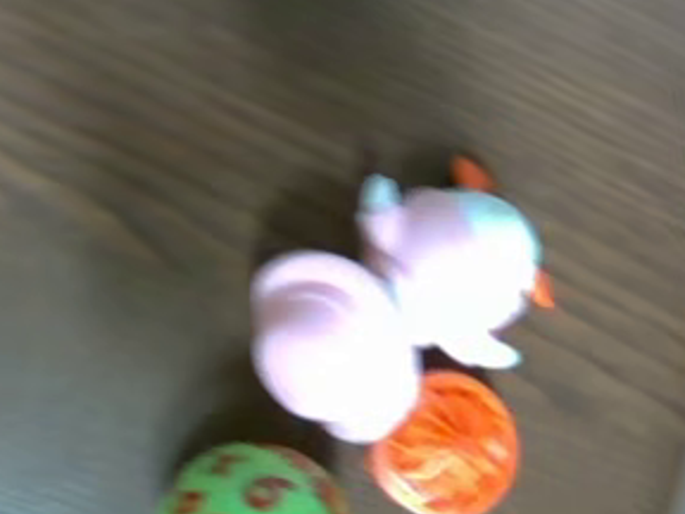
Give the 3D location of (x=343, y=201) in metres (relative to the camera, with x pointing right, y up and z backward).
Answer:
(-0.001, 0.022, -0.308)

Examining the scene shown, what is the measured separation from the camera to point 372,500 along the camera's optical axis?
0.293 m

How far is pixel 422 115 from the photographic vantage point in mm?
323

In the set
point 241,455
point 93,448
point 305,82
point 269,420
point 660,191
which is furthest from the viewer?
point 660,191

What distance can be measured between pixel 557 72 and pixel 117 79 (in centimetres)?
18.2

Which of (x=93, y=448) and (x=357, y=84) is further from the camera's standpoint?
(x=357, y=84)

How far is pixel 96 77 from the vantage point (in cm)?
28.6

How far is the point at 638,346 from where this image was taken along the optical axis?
0.335 meters

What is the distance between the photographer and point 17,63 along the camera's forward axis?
0.913 feet

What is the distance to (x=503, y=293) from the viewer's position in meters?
0.274

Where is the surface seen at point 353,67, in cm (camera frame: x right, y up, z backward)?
(0.3, 7.5, -31.8)

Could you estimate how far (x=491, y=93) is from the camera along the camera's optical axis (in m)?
0.334

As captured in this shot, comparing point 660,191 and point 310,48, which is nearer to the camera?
point 310,48

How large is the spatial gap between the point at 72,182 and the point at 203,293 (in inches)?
2.52

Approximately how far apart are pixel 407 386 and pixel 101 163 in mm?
138

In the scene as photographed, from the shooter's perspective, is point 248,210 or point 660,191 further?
point 660,191

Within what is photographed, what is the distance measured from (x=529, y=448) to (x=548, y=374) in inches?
1.19

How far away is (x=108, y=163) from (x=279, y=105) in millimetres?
71

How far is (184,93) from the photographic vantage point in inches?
11.63

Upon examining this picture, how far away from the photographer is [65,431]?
0.263 m

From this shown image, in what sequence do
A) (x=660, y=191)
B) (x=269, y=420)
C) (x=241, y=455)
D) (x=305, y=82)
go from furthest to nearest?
(x=660, y=191) → (x=305, y=82) → (x=269, y=420) → (x=241, y=455)

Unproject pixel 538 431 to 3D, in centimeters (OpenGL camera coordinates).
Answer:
(7.6, -6.9, -31.7)
